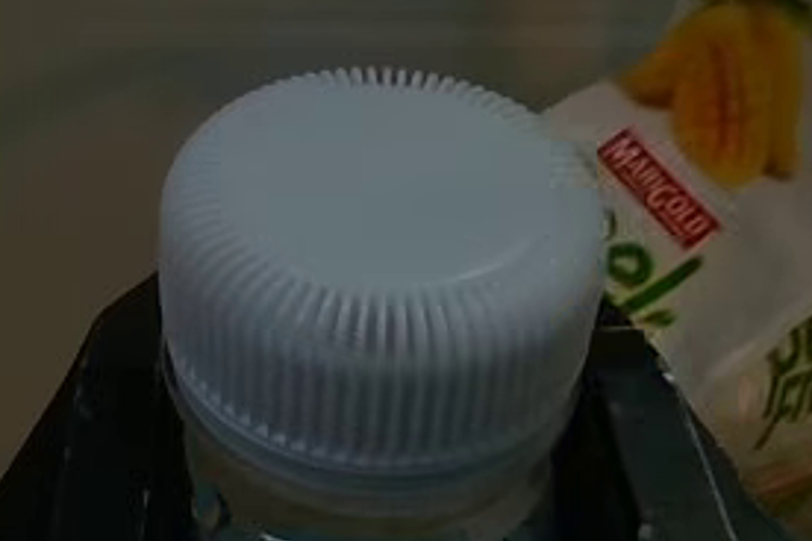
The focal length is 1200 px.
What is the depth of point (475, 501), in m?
0.073
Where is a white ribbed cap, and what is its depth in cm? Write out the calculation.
Location: (380, 233)
Opposite edges: (160, 277), (595, 300)
Span in the image = √((595 - 160)² + (300 - 277)²) = 436 px
Real span ≈ 2.6 cm
Depth = focal length × real span / span in the image = 1200 × 2.6 / 436 = 7.2 cm
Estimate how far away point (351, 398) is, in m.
0.067
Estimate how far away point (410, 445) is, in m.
0.069
